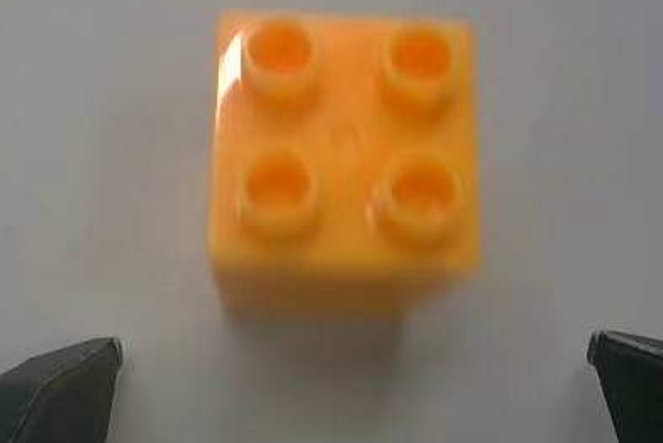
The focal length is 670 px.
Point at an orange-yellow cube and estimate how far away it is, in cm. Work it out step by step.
Location: (345, 175)
Edge pixels: (212, 163), (475, 163)
Size in pixels = 475 − 212 = 263 px
Actual size ≈ 3.3 cm
Distance from the camera = focal length × actual size ÷ size in pixels = 670 × 3.3 ÷ 263 = 8.4 cm
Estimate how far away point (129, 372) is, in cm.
11.1
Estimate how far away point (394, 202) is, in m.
0.08
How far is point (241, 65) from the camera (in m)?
0.09
